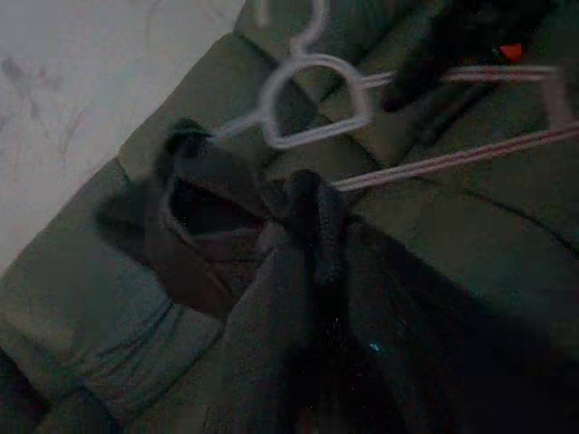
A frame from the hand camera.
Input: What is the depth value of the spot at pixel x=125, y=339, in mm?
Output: Depth: 910 mm.
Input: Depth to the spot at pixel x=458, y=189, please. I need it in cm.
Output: Looks like 58.0 cm.
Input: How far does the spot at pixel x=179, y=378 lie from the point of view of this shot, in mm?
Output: Roughly 900 mm.
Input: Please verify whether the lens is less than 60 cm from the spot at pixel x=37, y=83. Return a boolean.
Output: false
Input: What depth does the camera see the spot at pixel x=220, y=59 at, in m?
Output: About 0.864 m from the camera.
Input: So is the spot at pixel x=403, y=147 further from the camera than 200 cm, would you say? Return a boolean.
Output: false
